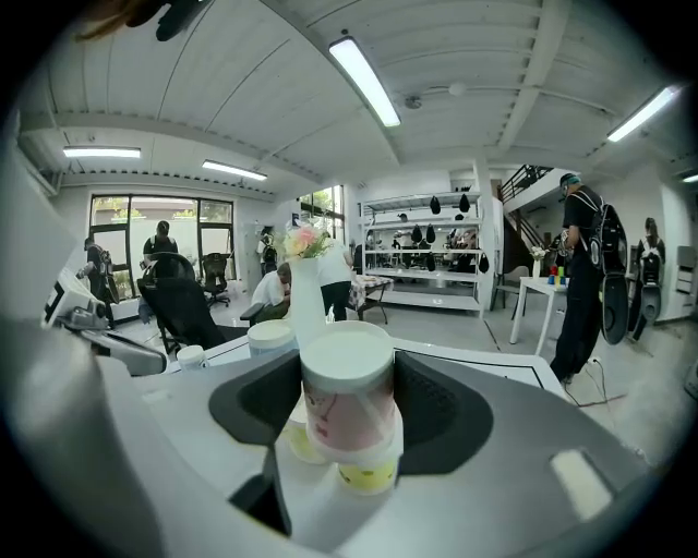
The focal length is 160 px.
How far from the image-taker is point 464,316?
2202mm

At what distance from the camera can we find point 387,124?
5.050 feet

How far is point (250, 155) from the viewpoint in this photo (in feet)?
7.179

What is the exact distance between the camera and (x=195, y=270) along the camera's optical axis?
3.168m

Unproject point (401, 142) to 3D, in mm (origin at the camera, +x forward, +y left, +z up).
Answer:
(2338, -896, 2233)

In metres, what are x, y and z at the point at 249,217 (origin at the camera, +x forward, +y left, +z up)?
(4.155, 2.859, 1.554)

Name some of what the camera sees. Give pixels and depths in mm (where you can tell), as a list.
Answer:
- yellow cup (368, 474)
- inverted pink cup (346, 412): 69 mm

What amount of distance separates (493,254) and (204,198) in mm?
6227

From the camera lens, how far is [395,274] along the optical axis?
105.50 inches

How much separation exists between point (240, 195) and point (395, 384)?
516.9 centimetres

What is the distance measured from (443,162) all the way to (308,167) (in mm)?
2744

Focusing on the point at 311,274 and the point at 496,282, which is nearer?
the point at 311,274

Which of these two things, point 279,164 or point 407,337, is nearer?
point 407,337

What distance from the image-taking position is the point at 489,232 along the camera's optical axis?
213.2 cm

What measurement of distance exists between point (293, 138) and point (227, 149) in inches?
41.77

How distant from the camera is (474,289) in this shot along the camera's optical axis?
2528 millimetres

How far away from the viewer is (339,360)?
0.076 meters

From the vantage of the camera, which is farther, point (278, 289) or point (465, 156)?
point (465, 156)
